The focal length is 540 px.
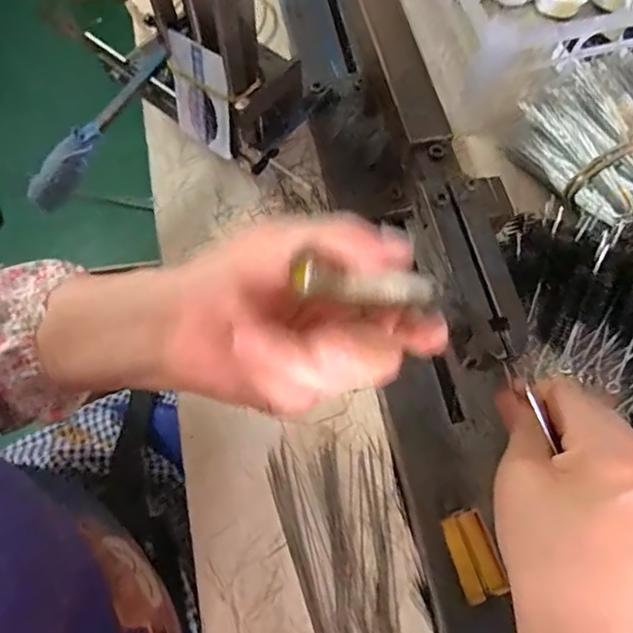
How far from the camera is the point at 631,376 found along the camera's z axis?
426 mm

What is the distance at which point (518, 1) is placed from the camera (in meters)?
0.573

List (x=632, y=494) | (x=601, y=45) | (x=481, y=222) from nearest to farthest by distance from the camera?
1. (x=632, y=494)
2. (x=481, y=222)
3. (x=601, y=45)

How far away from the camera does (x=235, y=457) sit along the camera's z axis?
1.422 ft

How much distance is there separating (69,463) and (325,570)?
22.6 cm

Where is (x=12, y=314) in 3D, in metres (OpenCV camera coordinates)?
(-0.166, -0.002, 0.297)

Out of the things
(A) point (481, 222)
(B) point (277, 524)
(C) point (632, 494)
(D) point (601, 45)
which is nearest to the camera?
(C) point (632, 494)

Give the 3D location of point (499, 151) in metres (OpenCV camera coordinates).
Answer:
(0.180, -0.162, 0.514)

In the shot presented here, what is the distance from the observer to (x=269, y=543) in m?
0.410

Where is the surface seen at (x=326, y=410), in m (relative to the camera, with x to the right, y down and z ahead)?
(0.009, 0.075, 0.440)

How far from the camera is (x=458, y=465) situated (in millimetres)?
384

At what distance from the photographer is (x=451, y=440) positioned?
39.0 cm

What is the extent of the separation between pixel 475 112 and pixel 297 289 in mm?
394

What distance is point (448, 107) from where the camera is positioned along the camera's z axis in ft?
1.708

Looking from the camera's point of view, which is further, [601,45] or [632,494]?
[601,45]

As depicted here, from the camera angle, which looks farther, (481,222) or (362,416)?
(362,416)

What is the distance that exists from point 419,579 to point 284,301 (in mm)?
275

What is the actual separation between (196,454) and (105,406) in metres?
0.167

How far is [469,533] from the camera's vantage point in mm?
358

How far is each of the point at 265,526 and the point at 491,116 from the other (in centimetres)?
43.7

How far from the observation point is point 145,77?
1.474ft

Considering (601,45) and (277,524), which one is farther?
(601,45)

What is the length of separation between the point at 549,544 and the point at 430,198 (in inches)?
7.51
